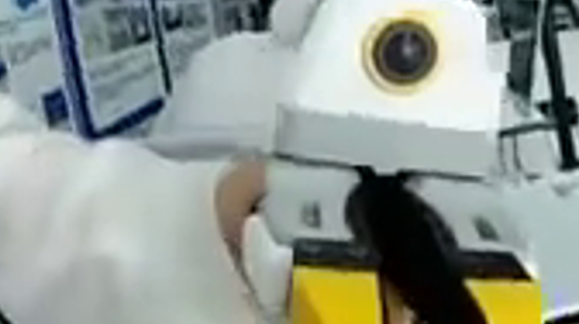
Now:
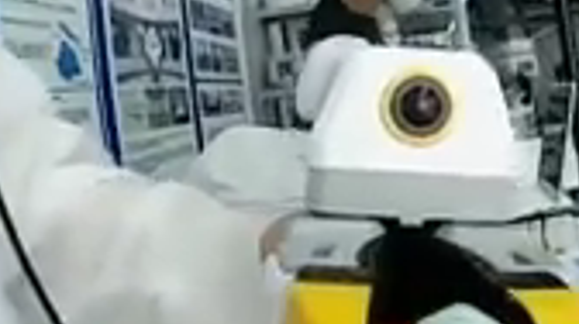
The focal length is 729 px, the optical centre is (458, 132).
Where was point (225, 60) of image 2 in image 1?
out of view
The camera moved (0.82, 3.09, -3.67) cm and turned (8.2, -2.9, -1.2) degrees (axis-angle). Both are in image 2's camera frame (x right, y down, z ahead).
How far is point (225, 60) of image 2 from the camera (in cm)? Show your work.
In image 1: out of view, so can't triangulate
Depth by eye ≈ 384.4 cm
